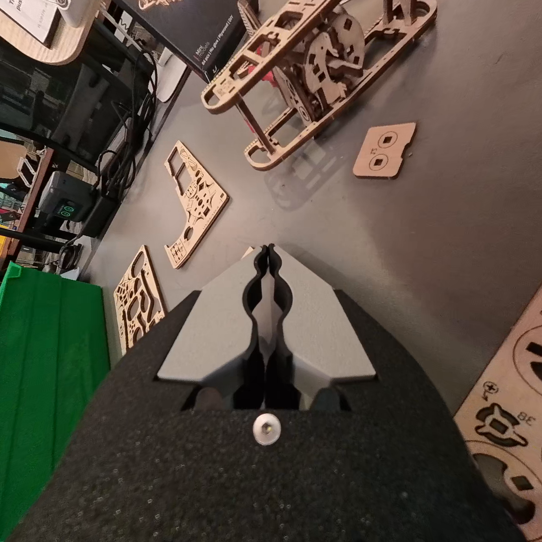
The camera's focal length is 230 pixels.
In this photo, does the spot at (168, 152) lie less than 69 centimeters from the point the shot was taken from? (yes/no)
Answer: yes
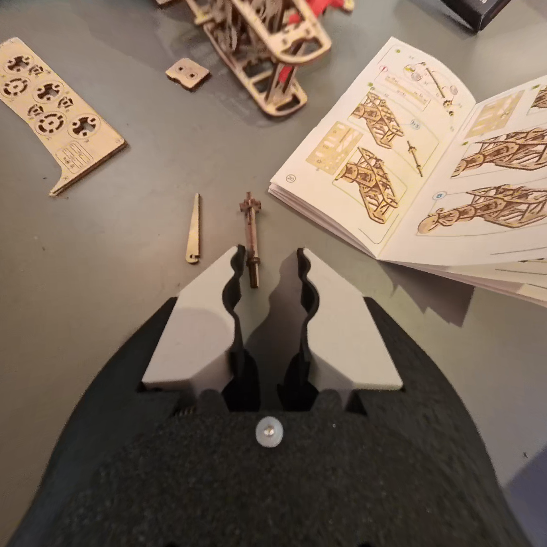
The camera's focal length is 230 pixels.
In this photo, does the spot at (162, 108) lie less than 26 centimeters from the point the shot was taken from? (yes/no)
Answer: yes
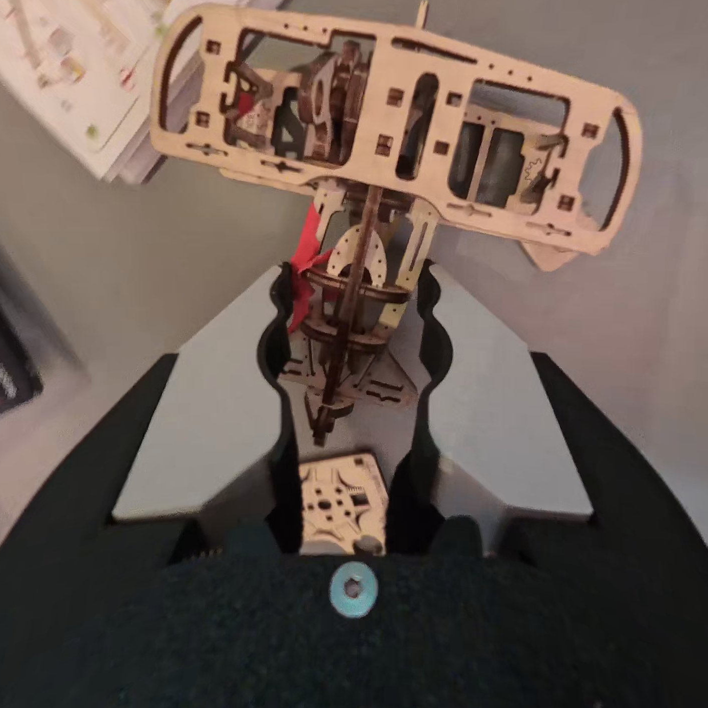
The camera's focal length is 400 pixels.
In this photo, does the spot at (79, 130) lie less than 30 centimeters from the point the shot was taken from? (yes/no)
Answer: yes
